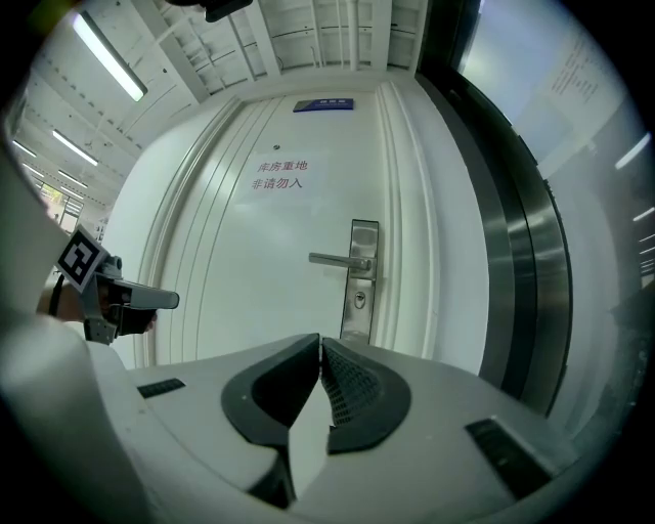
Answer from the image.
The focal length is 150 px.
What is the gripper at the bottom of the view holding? Nothing.
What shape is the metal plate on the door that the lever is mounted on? It is a tall, narrow rectangle.
What distance is the handle seen at (337, 260) from the camera at? Reply in plain English. The depth at the handle seen at (337, 260) is 0.315 metres.
Estimate depth: the keyhole seen at (358, 300). Reply in plain English. Along the camera's viewing axis, the keyhole seen at (358, 300) is 0.348 metres out.
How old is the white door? The photo doesn't show how old the door is, so I can't tell.
